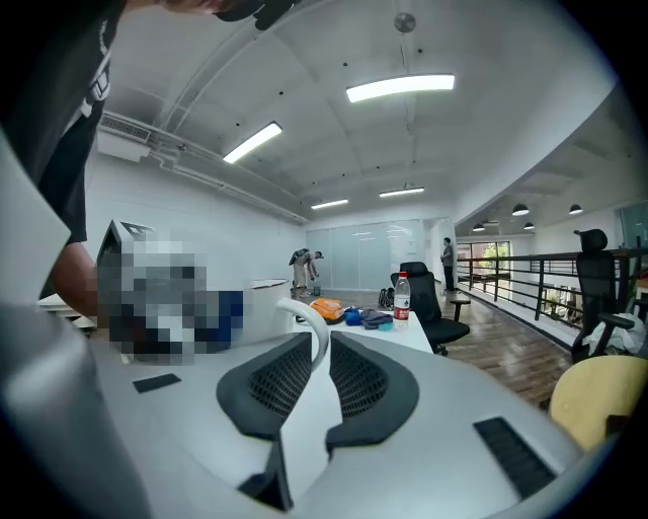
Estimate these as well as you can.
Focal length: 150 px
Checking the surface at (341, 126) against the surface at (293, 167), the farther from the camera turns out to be the surface at (293, 167).
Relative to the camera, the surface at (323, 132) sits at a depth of 2.77 metres.
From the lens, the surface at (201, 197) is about 2.85 metres away.
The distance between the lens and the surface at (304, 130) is 2.67 metres.
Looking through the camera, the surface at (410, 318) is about 0.63 metres away.
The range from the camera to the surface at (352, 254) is 5.31 metres.
